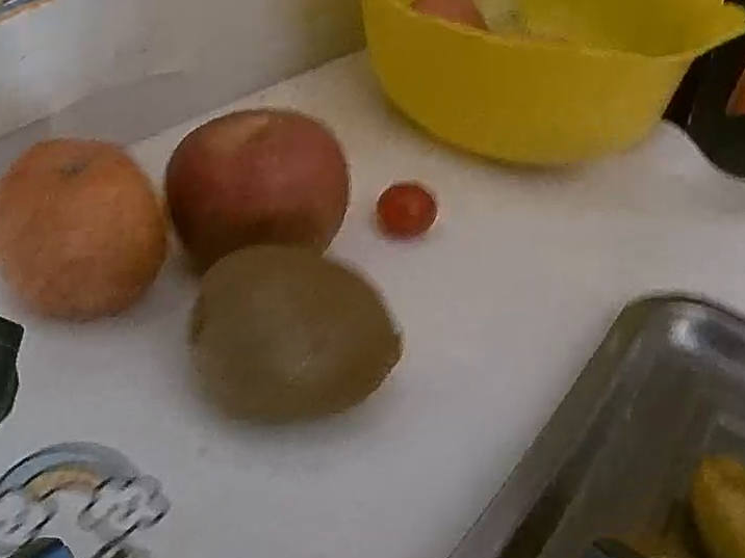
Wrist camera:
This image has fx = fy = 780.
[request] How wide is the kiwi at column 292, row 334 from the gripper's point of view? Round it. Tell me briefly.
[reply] Just about 6 cm.
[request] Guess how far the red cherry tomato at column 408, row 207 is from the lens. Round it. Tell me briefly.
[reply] It's 32 cm away.
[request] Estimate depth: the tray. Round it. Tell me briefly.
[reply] I'd say 29 cm.
